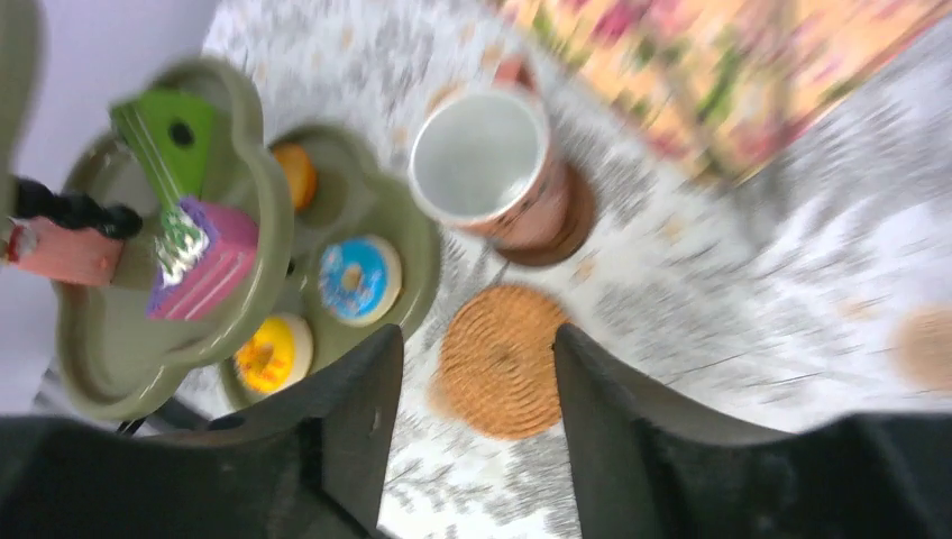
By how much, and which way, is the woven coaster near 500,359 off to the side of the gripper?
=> Right 1.4 cm
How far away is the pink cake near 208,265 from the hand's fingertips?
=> 17.6 cm
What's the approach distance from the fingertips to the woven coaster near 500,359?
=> 9.3 cm
